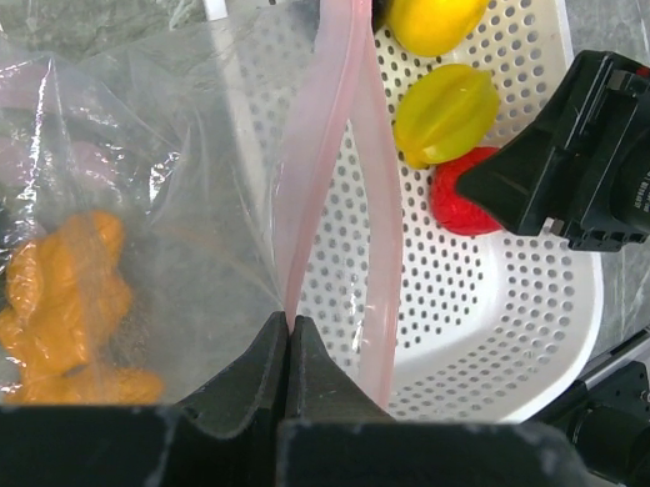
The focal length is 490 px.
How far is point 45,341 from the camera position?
0.243m

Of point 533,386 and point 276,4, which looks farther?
point 533,386

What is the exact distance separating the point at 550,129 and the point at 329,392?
243 millimetres

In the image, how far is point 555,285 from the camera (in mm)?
395

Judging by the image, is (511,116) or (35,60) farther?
(511,116)

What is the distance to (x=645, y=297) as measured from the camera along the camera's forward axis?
52.7cm

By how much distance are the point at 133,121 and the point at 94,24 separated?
59mm

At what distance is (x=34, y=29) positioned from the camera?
27.7cm

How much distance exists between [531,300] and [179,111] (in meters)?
0.310

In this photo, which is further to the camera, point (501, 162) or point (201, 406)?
point (501, 162)

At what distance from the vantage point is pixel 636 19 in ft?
1.639

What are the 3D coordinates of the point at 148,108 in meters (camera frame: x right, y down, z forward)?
(-0.109, -0.083, 0.302)

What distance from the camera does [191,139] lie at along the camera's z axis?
12.29 inches

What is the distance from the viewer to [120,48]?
0.973 ft

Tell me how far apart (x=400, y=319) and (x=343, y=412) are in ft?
1.047

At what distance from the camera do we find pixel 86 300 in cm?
25.6

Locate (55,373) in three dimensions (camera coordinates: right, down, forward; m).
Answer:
(-0.138, 0.067, 0.243)
